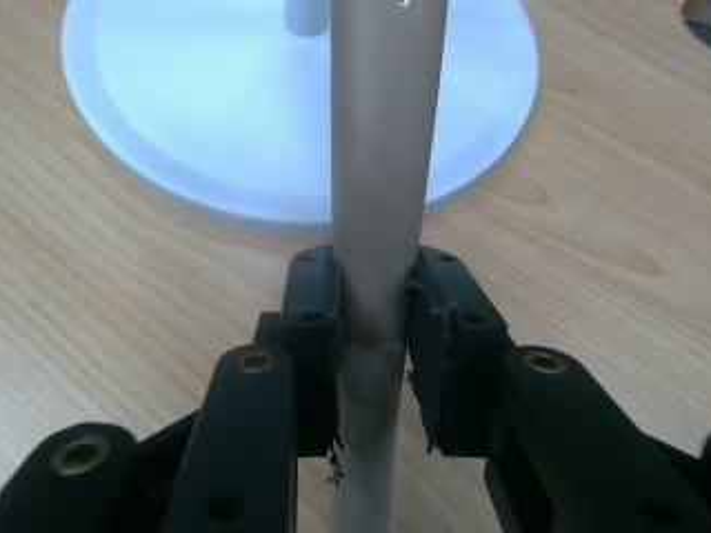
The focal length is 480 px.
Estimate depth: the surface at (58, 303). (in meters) 0.158
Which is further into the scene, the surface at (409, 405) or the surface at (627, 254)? surface at (627, 254)
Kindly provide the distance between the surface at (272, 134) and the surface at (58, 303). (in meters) 0.099
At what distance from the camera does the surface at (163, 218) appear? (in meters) 0.177
